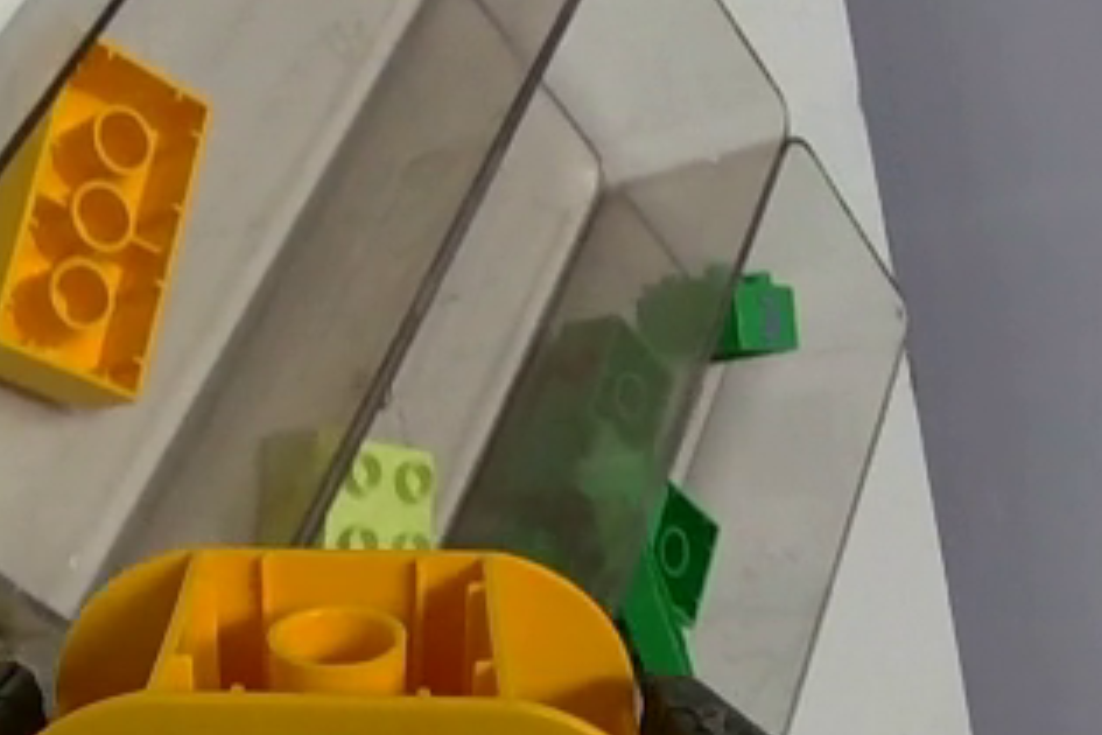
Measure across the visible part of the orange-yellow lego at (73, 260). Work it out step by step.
True size ≈ 6.7 cm
Opposite edges: (35, 395), (131, 58)
Apparent size = √((131 − 35)² + (395 − 58)²) = 350 px
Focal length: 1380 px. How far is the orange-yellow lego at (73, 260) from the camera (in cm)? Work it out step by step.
Distance = focal length × true size ÷ apparent size = 1380 × 6.7 ÷ 350 = 26.4 cm
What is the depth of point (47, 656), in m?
0.21
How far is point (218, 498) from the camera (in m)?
0.27
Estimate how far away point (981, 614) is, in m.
0.58
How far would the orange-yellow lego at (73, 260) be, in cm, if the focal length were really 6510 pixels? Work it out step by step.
Distance = focal length × true size ÷ apparent size = 6510 × 6.7 ÷ 350 = 124.6 cm
